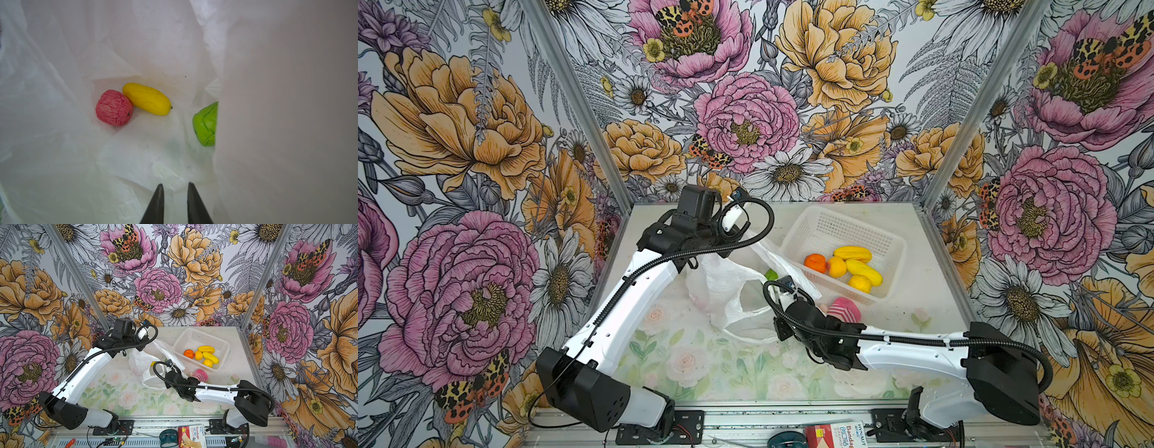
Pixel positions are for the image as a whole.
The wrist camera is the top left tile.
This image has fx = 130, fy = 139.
the yellow fruit near column 147, row 99 relative offset (hand frame) ... left by 5.7 centimetres; up by 0.0 centimetres; forward by 19.9 centimetres
the pink-red fruit near column 114, row 107 L-R distance from jaws ... left by 11.5 centimetres
gripper tip distance to the green fruit near column 206, row 124 ... 15.4 centimetres
forward distance from the gripper tips along the gripper's pointing direction to the pink-red fruit near column 114, row 107 ... 16.5 centimetres
